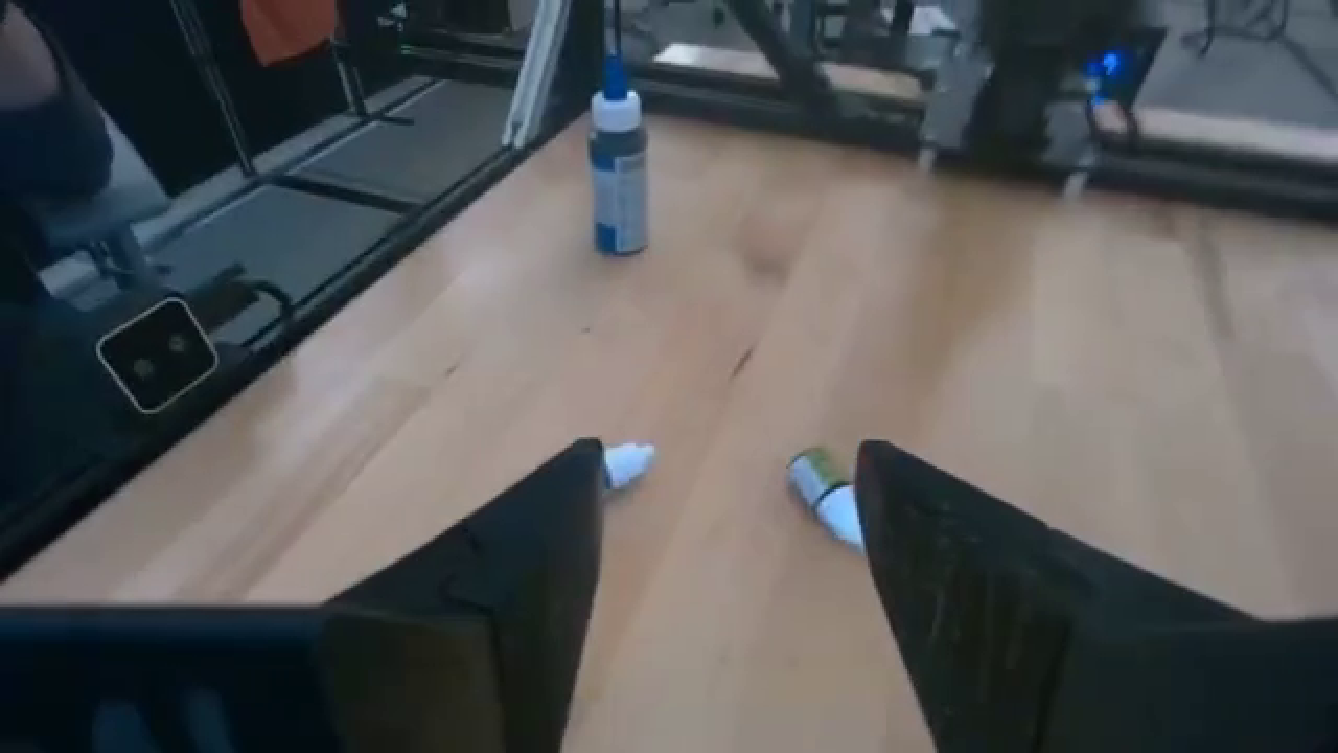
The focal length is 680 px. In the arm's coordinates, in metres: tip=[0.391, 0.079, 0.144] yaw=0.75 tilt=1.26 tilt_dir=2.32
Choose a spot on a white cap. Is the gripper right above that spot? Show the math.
White cap: pixel (615, 113)
Going straight down, the gripper lands: below the image
Error right in the image ≈ -0.039 m
Error up in the image ≈ 0.309 m
Image right, in the arm's axes = (cos(yaw), sin(yaw)) = (cos(0.75), sin(0.75)) = (0.732, 0.682)
Image up, in the arm's axes = (-sin(yaw), cos(yaw)) = (-0.682, 0.732)
Move = error right × image right + error up × image up = -0.039 × (0.732, 0.682) + 0.309 × (-0.682, 0.732) = (-0.239, 0.200) m
Goal = tip + move = (0.391, 0.079) + (-0.239, 0.200) = (0.152, 0.279) m
Distance to move = √((-0.239)² + 0.200²) = 0.312 m
Lined up (within 0.02 m)? 0.312 ≥ 0.02, so no
